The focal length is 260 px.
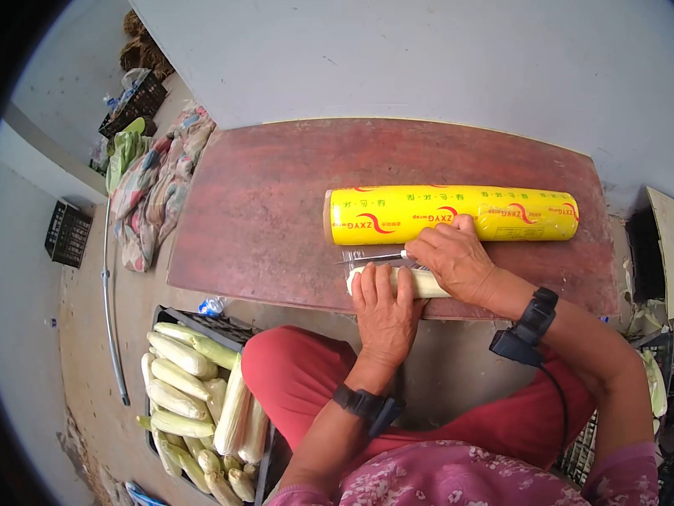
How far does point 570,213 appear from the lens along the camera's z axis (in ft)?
0.928

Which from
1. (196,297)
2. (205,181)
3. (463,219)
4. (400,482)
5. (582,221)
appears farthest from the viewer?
(196,297)

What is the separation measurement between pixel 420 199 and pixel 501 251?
17.9cm

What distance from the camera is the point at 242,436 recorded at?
34.3cm

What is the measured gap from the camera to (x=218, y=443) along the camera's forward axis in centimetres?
31.5

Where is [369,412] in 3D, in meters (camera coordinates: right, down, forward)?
(0.038, 0.214, 0.299)

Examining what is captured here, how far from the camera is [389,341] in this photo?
1.068 ft

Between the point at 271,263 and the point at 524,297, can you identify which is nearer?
the point at 524,297

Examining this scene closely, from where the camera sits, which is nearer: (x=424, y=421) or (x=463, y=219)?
(x=463, y=219)

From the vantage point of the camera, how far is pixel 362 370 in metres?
0.326

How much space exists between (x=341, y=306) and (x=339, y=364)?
0.094m

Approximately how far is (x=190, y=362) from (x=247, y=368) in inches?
7.25

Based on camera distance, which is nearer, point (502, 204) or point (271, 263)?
point (502, 204)

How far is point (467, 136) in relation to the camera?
44.3 cm

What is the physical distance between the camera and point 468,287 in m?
0.267

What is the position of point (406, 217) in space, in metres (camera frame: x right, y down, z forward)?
(0.092, -0.049, 0.338)

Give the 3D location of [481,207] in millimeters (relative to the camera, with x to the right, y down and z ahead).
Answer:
(197, -65, 313)

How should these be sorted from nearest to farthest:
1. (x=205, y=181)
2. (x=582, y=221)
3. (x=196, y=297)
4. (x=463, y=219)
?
(x=463, y=219) < (x=582, y=221) < (x=205, y=181) < (x=196, y=297)

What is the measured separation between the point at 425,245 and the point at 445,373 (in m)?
0.462

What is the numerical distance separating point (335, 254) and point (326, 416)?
251 millimetres

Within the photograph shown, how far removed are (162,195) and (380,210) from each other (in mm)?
898

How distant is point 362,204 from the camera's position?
350 mm

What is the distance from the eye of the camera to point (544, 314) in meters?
0.207
